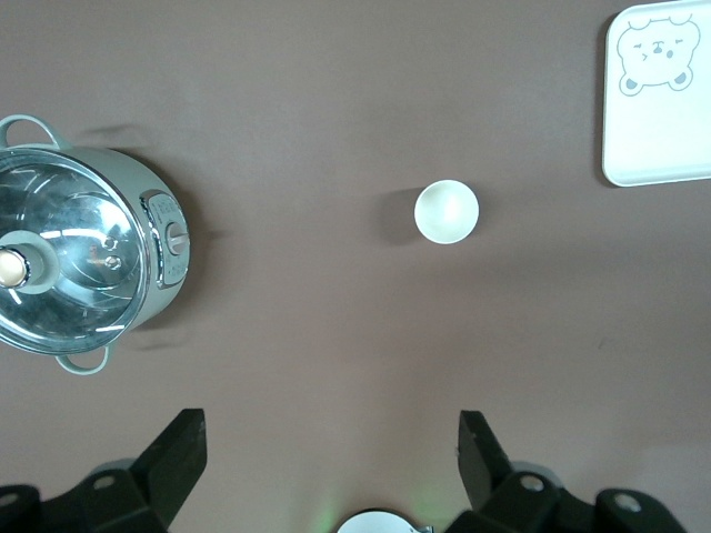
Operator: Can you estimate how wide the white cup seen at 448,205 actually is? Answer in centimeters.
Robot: 8.4cm.
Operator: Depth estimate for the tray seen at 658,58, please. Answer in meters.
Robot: 0.550m.
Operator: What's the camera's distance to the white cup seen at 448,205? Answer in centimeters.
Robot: 59.3cm.
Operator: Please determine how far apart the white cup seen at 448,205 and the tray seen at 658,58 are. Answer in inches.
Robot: 12.7in.
